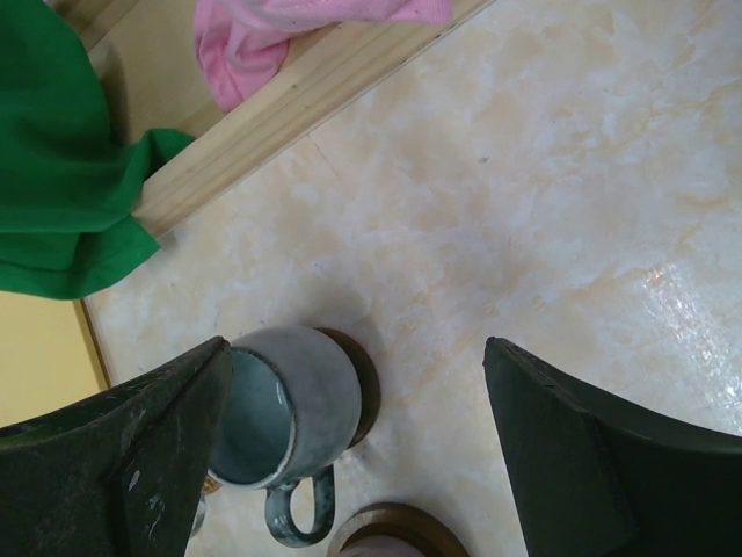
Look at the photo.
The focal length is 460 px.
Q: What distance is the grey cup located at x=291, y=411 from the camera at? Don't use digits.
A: Twenty-four centimetres.
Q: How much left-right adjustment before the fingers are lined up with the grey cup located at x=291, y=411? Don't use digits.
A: Left: four centimetres.
